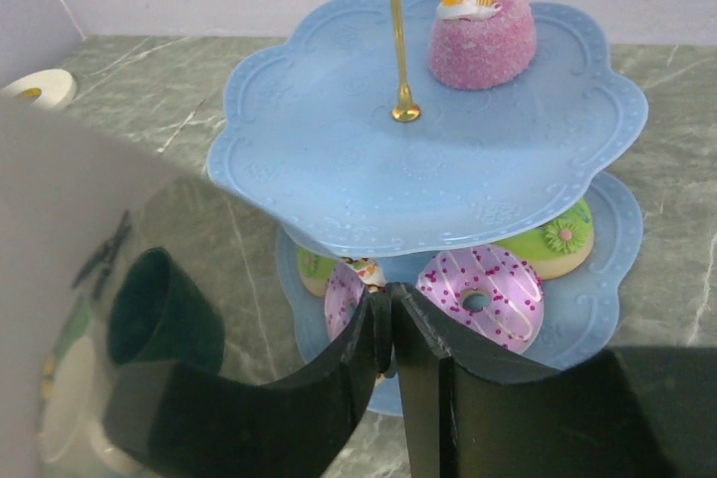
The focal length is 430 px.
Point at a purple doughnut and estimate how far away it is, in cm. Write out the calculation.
Location: (480, 273)
Edges: (433, 258), (542, 319)
Span in the image = sqrt((542 - 433)^2 + (319 - 258)^2) = 125 px
True span: about 6.4 cm
Depth = focal length * true span / span in the image = 430 * 6.4 / 125 = 22.0 cm
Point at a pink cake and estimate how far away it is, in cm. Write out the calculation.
Location: (480, 49)
Edges: (430, 44), (536, 44)
Span in the image = 536 - 430 = 106 px
True span: about 5.2 cm
Depth = focal length * true span / span in the image = 430 * 5.2 / 106 = 21.1 cm
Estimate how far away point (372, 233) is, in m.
0.175
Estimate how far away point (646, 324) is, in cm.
23.9
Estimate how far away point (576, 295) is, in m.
0.247
